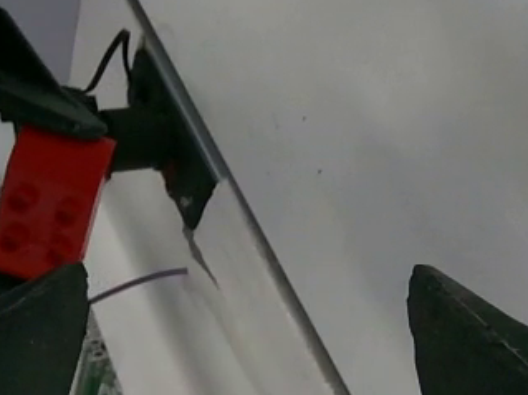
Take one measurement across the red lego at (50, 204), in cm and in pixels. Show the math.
Actual size ≈ 3.1 cm
Endpoints: (2, 192), (92, 215)
Size in pixels = √((92 − 2)² + (215 − 192)²) = 93 px
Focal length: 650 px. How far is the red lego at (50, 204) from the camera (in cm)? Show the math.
Distance from the camera = focal length × actual size / size in pixels = 650 × 3.1 / 93 = 21.7 cm
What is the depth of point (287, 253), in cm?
49.7
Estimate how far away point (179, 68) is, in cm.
62.1
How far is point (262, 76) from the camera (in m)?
0.494
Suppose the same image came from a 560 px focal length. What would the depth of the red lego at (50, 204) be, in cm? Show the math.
Distance from the camera = focal length × actual size / size in pixels = 560 × 3.1 / 93 = 18.7 cm
